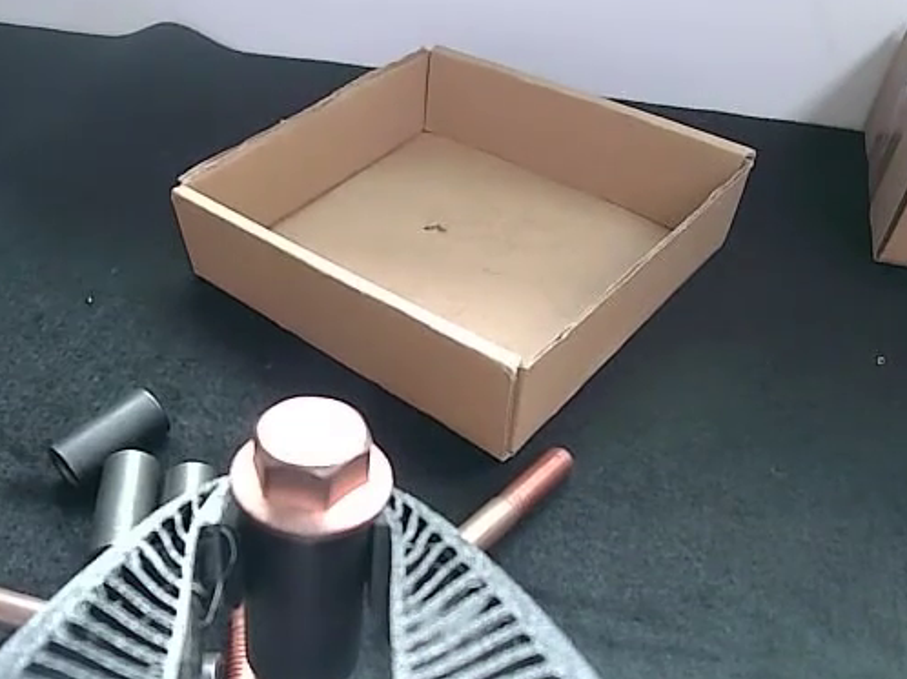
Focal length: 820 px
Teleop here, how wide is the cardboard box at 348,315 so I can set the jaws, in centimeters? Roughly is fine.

I'd estimate 17cm.

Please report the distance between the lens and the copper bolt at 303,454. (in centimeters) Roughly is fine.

Roughly 11cm.

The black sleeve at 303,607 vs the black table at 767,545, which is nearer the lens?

The black sleeve is nearer.

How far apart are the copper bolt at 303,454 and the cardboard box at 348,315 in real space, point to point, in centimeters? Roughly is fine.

approx 16cm

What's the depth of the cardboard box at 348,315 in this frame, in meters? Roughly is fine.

Maybe 0.27m.

